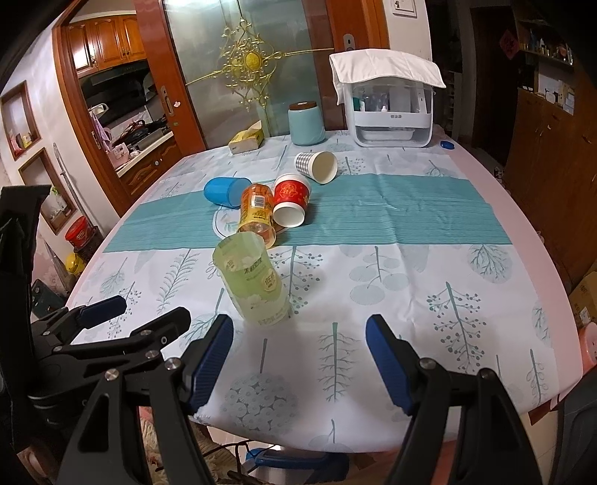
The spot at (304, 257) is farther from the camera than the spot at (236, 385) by 0.12 meters.
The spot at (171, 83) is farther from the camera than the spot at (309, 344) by 0.38 meters.
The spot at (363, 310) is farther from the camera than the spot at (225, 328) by 0.16 meters.
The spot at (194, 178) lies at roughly 0.65 meters from the camera.
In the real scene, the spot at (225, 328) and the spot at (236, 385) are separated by 0.17 meters, point to point.
